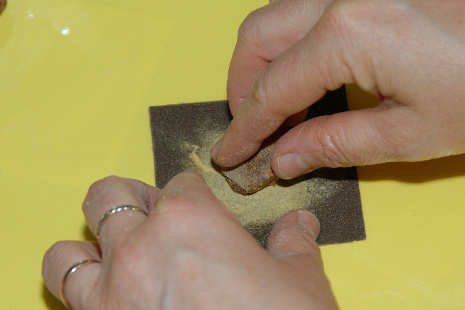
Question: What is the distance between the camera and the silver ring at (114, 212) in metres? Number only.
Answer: 0.231

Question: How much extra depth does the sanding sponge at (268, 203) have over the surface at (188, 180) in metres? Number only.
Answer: 0.050

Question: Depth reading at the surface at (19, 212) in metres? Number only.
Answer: 0.290

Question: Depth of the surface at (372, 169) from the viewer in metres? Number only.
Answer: 0.294

